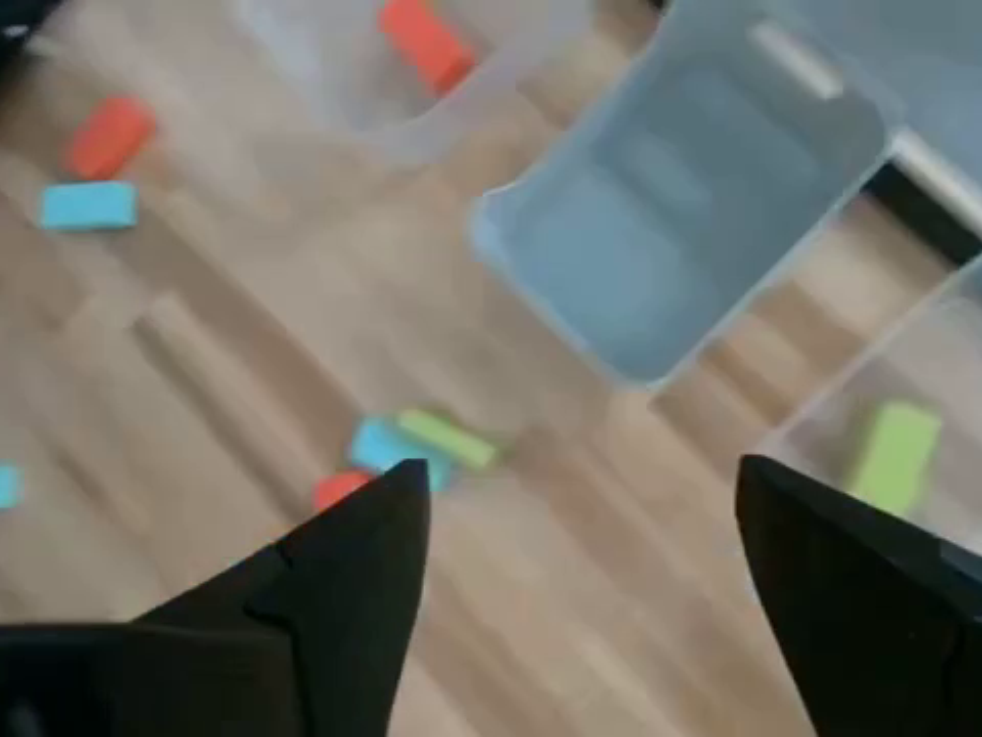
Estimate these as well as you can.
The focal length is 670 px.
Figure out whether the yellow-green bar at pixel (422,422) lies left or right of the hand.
left
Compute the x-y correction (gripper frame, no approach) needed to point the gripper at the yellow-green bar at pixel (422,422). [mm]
78 left / 122 down
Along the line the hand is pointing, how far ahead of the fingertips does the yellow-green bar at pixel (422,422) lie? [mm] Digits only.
285
